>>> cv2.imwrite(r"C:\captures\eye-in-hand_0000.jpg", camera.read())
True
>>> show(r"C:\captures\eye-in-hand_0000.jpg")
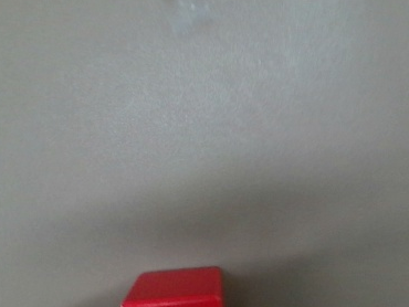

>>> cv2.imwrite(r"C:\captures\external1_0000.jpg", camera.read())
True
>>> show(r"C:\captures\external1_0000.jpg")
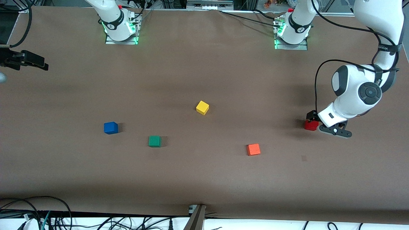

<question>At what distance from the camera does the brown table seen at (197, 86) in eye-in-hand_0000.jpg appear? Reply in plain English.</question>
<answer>The picture puts the brown table seen at (197, 86) in eye-in-hand_0000.jpg at a depth of 9.7 inches.</answer>
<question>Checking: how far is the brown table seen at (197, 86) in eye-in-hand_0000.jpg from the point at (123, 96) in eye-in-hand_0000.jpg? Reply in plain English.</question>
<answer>From the brown table seen at (197, 86) in eye-in-hand_0000.jpg to the point at (123, 96) in eye-in-hand_0000.jpg it is 1.7 inches.</answer>
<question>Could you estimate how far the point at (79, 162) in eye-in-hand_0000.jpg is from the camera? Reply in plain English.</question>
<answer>The camera is separated from the point at (79, 162) in eye-in-hand_0000.jpg by 9.9 inches.</answer>
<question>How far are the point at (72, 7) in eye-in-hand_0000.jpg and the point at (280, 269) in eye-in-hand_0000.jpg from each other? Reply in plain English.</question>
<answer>The real-world distance between the point at (72, 7) in eye-in-hand_0000.jpg and the point at (280, 269) in eye-in-hand_0000.jpg is approximately 7.6 inches.</answer>
